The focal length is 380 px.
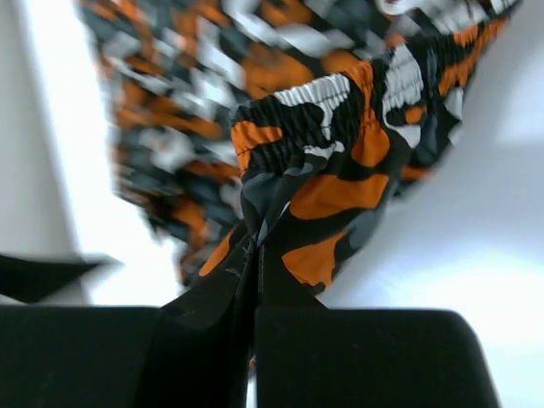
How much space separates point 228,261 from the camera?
0.111m

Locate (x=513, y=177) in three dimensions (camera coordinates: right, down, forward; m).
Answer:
(0.156, -0.017, 0.240)

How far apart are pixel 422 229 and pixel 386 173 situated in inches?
5.45

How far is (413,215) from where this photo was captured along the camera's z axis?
11.36 inches

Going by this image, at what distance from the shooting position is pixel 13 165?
67.8 cm

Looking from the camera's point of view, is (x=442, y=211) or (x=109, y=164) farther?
(x=109, y=164)

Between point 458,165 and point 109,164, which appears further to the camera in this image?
point 109,164

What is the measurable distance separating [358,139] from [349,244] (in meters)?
0.046

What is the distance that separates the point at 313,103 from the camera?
0.141 meters

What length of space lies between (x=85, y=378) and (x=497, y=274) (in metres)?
0.289

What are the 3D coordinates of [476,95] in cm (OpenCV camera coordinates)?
(13.3, -7.1, 24.2)

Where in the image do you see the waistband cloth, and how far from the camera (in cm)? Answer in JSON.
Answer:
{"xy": [314, 166], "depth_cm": 14.2}

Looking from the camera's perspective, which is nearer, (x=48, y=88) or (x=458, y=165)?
(x=458, y=165)

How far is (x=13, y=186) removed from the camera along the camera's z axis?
2.229 feet

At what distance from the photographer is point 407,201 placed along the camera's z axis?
289 mm

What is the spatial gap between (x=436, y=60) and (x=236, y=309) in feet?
0.524

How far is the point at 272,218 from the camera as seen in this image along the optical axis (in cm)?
13.3

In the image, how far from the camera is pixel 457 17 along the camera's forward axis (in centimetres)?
21.2
